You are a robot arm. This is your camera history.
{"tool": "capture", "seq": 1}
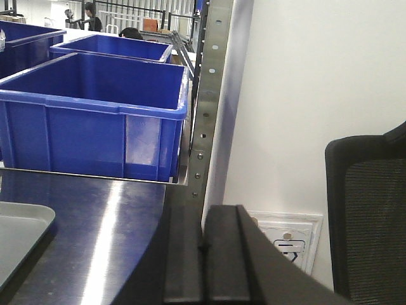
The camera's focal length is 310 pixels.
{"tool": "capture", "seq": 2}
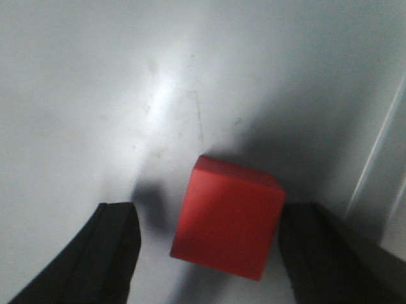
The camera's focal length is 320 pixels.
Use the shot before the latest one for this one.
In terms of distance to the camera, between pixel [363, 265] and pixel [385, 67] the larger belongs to pixel [385, 67].
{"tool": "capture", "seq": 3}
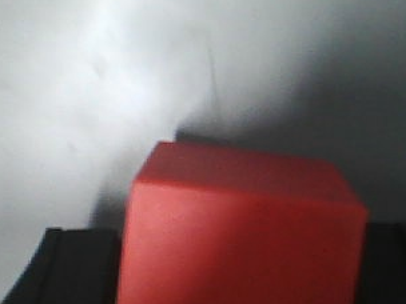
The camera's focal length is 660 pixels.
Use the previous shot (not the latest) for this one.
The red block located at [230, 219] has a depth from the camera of 11.2 cm.
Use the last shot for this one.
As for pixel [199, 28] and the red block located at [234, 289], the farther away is pixel [199, 28].
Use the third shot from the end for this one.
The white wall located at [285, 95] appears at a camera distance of 76.7 cm.
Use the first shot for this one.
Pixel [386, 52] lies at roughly 75.6 cm from the camera.
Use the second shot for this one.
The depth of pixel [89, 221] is 10.5 cm.
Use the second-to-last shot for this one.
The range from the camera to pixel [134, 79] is 13.9 cm.
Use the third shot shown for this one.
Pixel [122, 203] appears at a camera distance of 13.8 cm.
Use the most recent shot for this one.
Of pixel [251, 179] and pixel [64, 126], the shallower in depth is pixel [251, 179].
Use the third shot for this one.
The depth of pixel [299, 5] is 12.6 cm.
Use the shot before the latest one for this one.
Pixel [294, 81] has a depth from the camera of 13.4 cm.
